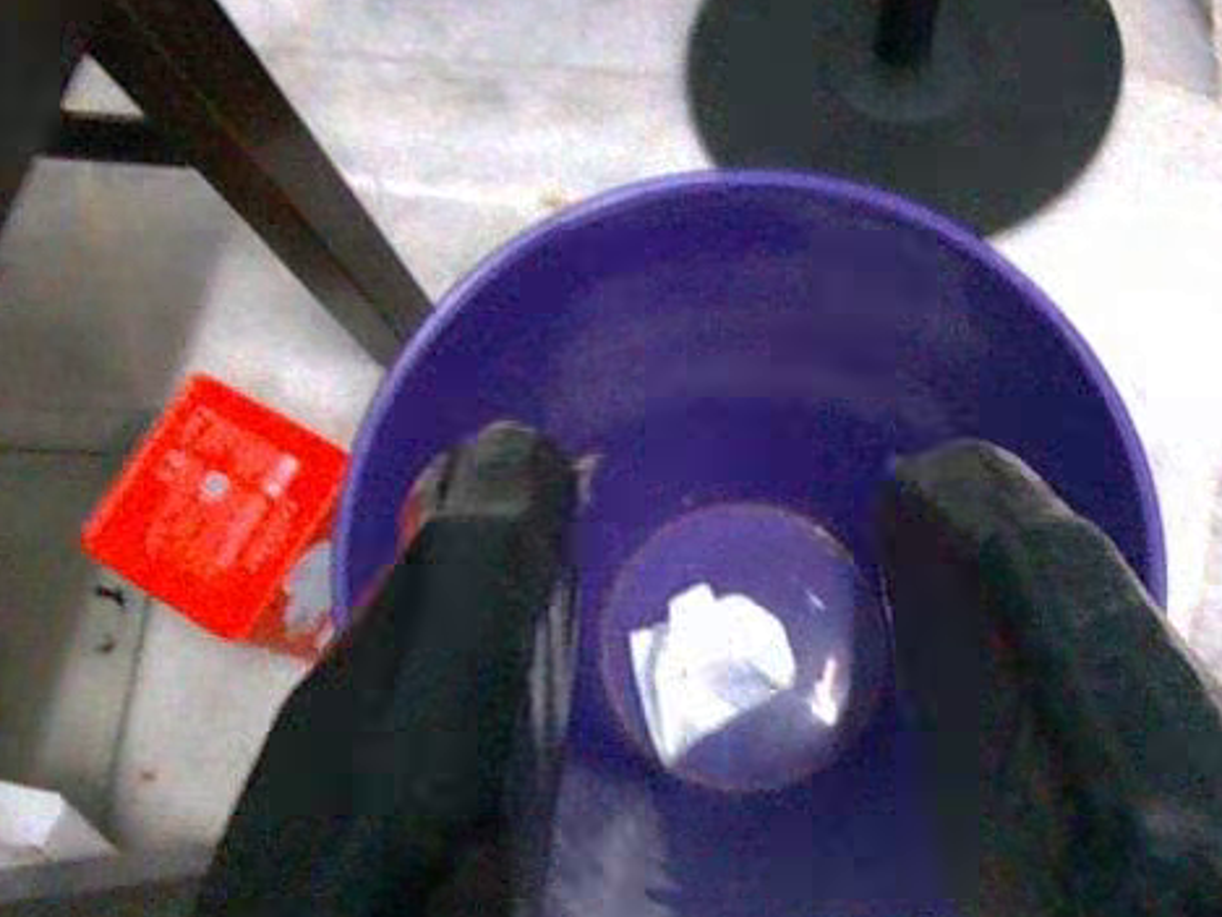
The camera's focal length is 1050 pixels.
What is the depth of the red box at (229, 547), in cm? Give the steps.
Physical size: about 11.5 cm
Endpoints: (186, 616), (305, 428)
Apparent size = sqrt((305 - 186)^2 + (616 - 428)^2) = 222 px
Depth = focal length * physical size / apparent size = 1050 * 11.5 / 222 = 54.4 cm
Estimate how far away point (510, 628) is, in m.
0.067
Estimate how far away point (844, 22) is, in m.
0.706
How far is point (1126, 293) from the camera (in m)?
0.656
